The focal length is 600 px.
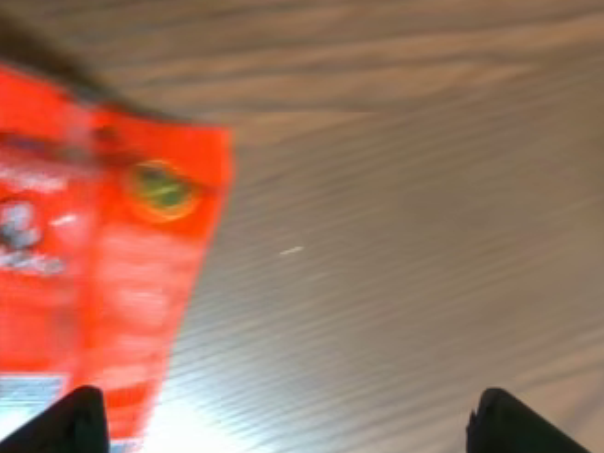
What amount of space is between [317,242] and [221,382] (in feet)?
0.263

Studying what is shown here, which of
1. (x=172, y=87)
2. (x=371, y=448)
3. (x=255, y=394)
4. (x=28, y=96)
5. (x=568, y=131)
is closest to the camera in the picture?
(x=28, y=96)

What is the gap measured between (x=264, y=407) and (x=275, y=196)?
10.2cm

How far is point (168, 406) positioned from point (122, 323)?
0.070 meters

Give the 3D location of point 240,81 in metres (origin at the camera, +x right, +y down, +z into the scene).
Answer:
(-0.029, -0.066, 0.273)

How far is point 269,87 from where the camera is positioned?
10.94 inches

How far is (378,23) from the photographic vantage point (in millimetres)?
292

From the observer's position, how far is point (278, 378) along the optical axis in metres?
0.291

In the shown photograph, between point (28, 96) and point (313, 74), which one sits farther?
point (313, 74)

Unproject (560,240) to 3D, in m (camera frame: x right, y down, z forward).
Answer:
(0.143, 0.008, 0.336)

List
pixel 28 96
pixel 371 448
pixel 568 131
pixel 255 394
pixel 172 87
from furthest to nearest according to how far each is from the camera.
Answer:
pixel 568 131 → pixel 371 448 → pixel 255 394 → pixel 172 87 → pixel 28 96

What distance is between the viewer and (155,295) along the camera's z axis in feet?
0.759

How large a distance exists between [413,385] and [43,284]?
7.69 inches

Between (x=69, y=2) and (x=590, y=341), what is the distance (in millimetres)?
325

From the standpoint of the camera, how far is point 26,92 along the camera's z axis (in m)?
0.209

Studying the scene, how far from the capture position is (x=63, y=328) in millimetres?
206

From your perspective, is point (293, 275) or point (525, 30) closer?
point (293, 275)

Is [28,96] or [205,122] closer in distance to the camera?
[28,96]

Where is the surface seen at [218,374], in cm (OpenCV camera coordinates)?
(-4.0, 6.9, 28.2)

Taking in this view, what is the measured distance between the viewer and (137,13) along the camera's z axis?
25.6 cm

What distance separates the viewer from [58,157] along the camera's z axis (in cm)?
20.8

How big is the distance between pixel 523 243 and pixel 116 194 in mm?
219

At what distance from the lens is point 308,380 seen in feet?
0.972
